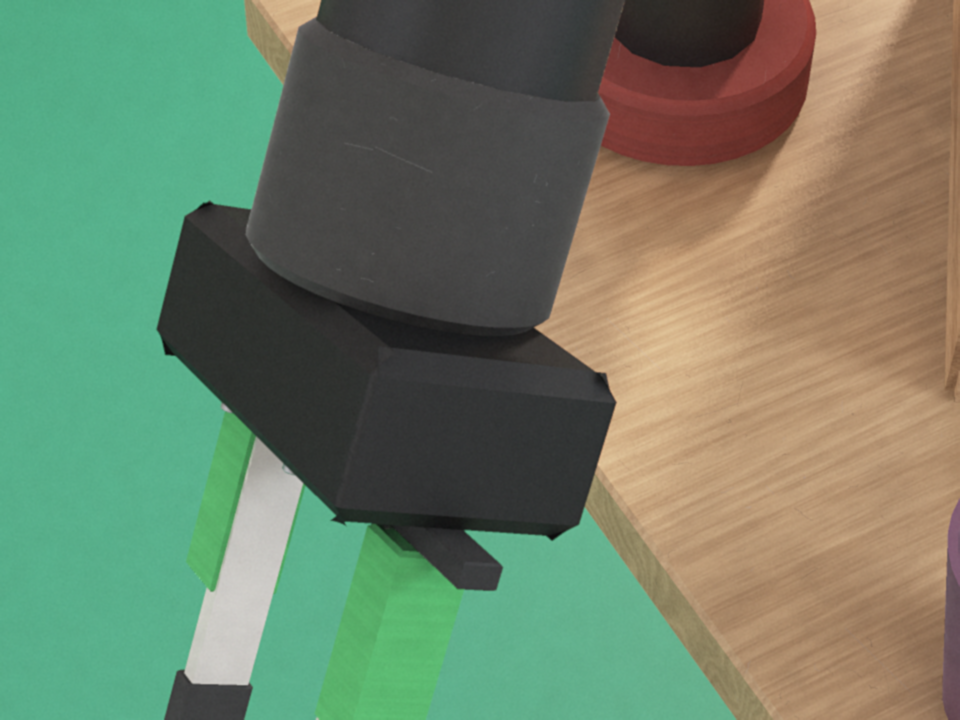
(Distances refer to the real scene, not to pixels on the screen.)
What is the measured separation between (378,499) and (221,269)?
7.8cm

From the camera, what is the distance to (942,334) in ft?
2.793

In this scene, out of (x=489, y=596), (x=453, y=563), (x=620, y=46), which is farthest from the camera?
(x=489, y=596)

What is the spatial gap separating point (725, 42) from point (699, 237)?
75 mm

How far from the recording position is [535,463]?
472mm

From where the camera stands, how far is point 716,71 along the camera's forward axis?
888 millimetres

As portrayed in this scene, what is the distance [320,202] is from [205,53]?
1.390 m

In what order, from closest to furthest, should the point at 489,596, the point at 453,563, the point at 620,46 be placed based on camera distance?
the point at 453,563 → the point at 620,46 → the point at 489,596

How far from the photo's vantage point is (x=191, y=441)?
1588 millimetres

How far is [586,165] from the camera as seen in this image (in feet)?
1.576

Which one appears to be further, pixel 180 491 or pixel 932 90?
pixel 180 491

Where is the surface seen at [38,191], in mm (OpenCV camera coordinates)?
(-327, -125, 1736)

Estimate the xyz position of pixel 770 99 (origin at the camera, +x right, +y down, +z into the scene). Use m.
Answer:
(0.110, -0.099, 0.887)

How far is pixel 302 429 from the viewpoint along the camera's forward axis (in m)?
0.468

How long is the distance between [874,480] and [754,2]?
0.193 m

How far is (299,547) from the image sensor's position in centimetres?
153.3

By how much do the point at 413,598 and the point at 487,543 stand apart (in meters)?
1.061

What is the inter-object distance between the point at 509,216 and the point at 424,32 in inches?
1.59

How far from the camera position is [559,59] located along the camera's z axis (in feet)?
1.524

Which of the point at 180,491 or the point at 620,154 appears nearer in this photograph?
the point at 620,154

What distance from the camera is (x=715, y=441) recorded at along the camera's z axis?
820 mm

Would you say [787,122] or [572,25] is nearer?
[572,25]

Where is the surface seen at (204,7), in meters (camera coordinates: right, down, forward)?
(-0.220, -0.281, 1.865)
